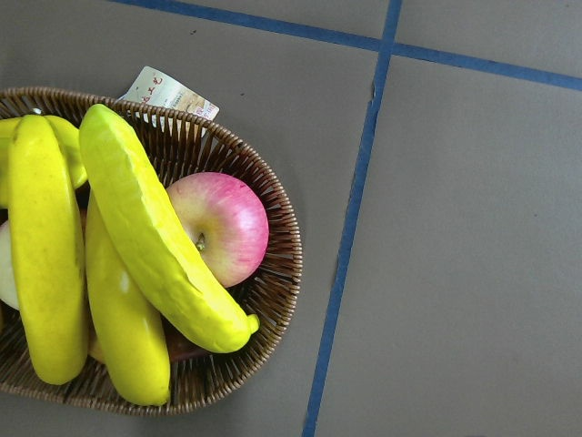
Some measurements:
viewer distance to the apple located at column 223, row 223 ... 27 cm
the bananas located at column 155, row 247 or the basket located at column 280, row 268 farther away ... the basket
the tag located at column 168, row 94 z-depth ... 34 cm
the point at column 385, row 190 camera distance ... 35 cm
